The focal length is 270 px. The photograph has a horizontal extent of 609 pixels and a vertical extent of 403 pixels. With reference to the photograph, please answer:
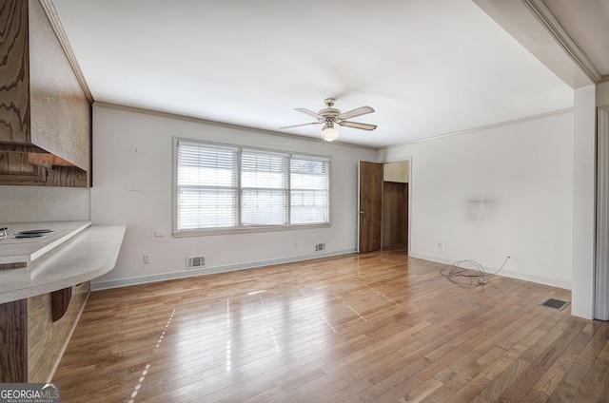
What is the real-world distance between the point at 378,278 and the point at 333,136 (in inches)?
91.5

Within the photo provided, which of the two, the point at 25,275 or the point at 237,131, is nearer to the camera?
the point at 25,275

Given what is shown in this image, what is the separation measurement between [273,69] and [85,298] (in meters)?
3.36

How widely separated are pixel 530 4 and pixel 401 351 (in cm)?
257

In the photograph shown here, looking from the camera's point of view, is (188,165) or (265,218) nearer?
(188,165)

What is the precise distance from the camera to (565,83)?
9.07 ft

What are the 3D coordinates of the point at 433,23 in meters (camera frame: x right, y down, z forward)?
(0.91, -1.26, 1.88)

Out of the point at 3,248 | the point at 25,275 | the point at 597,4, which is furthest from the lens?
the point at 597,4

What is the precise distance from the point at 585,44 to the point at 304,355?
134 inches

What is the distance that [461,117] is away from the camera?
4043 millimetres

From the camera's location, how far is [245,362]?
204 cm

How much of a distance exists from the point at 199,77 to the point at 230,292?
8.56 feet

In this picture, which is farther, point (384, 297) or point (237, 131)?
point (237, 131)

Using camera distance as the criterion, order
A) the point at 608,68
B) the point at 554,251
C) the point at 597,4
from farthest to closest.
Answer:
the point at 554,251 > the point at 608,68 > the point at 597,4

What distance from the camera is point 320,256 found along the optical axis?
555cm

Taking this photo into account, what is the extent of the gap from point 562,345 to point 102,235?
14.1 ft

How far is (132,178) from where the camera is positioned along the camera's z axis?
3748 millimetres

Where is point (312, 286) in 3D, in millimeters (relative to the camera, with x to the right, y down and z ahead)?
(114, 1204, 3750)

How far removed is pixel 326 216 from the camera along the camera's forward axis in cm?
570

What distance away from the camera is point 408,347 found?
7.37 ft

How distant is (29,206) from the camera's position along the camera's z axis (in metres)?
2.97

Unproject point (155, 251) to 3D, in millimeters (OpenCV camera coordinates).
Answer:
(-2184, 733, 3891)

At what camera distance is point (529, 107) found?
3592mm
